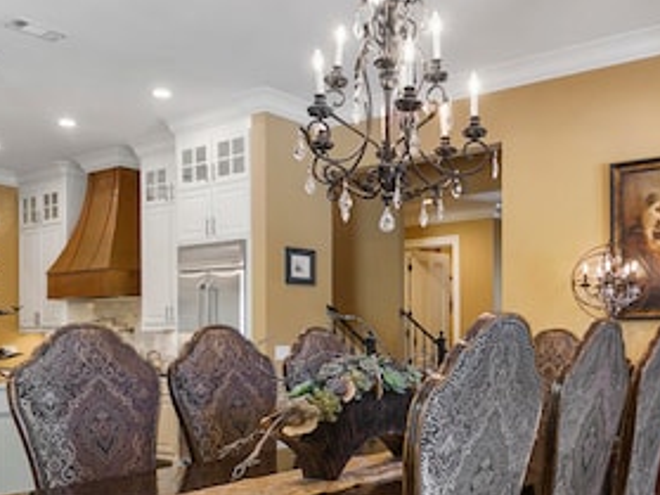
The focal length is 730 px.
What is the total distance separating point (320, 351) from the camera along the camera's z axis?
3.17 metres

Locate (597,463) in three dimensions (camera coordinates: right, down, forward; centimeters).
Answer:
(79, 63, 203)

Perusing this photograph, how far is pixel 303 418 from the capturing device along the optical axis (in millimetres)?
2035

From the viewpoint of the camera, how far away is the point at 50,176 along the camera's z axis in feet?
28.2

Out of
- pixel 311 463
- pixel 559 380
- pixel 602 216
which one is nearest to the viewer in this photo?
pixel 559 380

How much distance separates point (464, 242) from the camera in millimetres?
9873

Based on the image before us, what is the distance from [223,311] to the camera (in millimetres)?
6073

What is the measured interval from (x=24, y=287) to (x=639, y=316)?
6.84 meters

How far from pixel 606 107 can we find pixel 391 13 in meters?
2.62

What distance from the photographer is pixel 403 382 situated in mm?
2116

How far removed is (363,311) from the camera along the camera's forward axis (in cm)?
694

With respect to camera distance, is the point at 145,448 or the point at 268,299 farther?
the point at 268,299

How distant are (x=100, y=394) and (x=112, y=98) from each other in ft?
13.6

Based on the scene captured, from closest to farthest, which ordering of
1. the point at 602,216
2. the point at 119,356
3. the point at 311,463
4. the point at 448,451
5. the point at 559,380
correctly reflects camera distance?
the point at 448,451, the point at 559,380, the point at 311,463, the point at 119,356, the point at 602,216

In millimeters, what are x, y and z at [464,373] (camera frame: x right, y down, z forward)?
(262, 244, 1378)

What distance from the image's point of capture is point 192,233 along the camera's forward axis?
642cm

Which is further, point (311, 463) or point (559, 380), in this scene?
point (311, 463)

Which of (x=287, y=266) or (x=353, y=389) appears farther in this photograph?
(x=287, y=266)

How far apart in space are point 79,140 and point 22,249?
6.58 feet

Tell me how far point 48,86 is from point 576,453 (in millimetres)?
5217

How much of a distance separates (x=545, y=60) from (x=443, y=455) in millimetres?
4223

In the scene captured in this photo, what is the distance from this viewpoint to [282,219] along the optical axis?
5.95 m

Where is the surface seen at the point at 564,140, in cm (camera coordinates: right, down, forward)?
(162, -72, 498)
